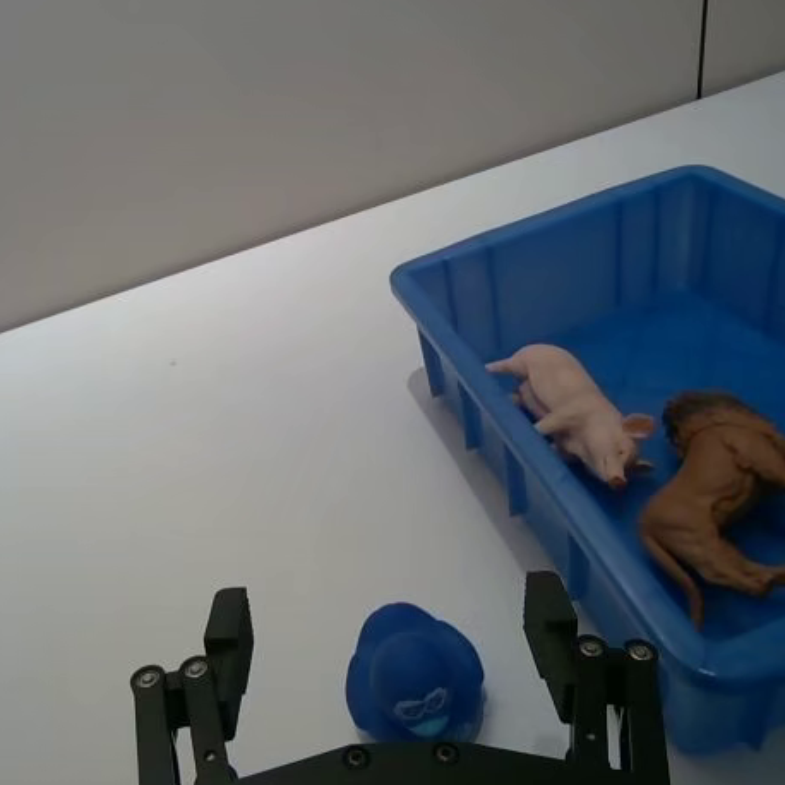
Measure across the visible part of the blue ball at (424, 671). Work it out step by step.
Actual size ≈ 4.3 cm
Opposite edges: (348, 671), (482, 671)
Size in pixels = 482 − 348 = 134 px
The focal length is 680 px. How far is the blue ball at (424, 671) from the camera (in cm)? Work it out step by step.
Distance = focal length × actual size / size in pixels = 680 × 4.3 / 134 = 21.8 cm
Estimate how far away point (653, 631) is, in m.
0.167
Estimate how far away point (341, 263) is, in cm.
48.5
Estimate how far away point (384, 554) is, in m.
0.286
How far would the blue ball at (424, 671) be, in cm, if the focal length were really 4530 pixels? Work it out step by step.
Distance = focal length × actual size / size in pixels = 4530 × 4.3 / 134 = 145.4 cm
